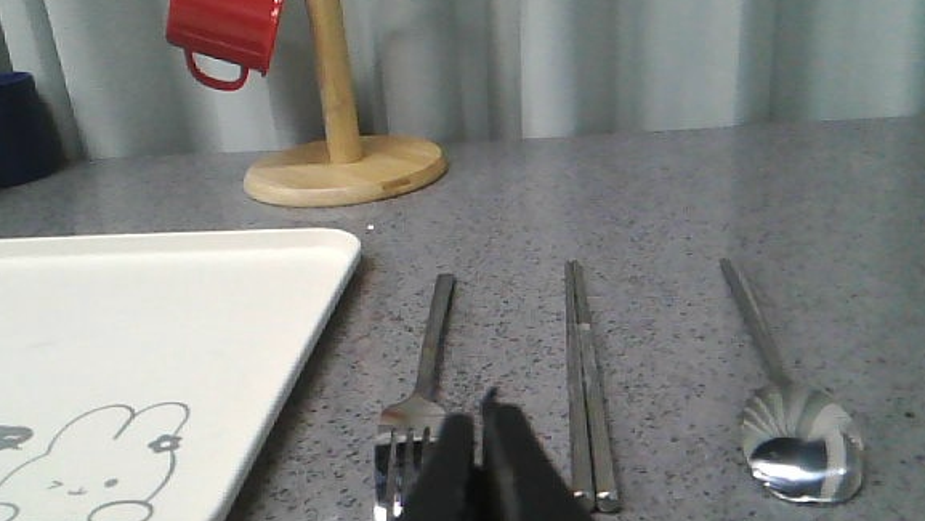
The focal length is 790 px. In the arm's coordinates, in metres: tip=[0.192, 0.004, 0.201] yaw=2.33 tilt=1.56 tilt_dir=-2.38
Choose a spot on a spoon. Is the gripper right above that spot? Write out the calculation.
Spoon: at (787, 409)
Where the gripper would land: below the image
Error right in the image ~ 0.097 m
Error up in the image ~ 0.138 m
Image right, in the arm's axes = (cos(yaw), sin(yaw)) = (cos(2.33), sin(2.33)) = (-0.688, 0.725)
Image up, in the arm's axes = (-sin(yaw), cos(yaw)) = (-0.725, -0.688)
Move = error right * image right + error up * image up = 0.097 * (-0.688, 0.725) + 0.138 * (-0.725, -0.688) = (-0.167, -0.025) m
Target = tip + move = (0.192, 0.004) + (-0.167, -0.025) = (0.025, -0.021) m
Length of the move = sqrt((-0.167)**2 + (-0.025)**2) = 0.169 m
Lined up (within 0.02 m)? 0.169 >= 0.02, so no
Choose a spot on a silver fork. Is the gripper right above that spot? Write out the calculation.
Silver fork: at (419, 391)
Where the gripper would land: below the image
Error right in the image ~ -0.033 m
Error up in the image ~ 0.170 m
Image right, in the arm's axes = (cos(yaw), sin(yaw)) = (cos(2.33), sin(2.33)) = (-0.688, 0.725)
Image up, in the arm's axes = (-sin(yaw), cos(yaw)) = (-0.725, -0.688)
Move = error right * image right + error up * image up = -0.033 * (-0.688, 0.725) + 0.170 * (-0.725, -0.688) = (-0.101, -0.141) m
Target = tip + move = (0.192, 0.004) + (-0.101, -0.141) = (0.091, -0.137) m
Length of the move = sqrt((-0.101)**2 + (-0.141)**2) = 0.173 m
Lined up (within 0.02 m)? 0.173 >= 0.02, so no
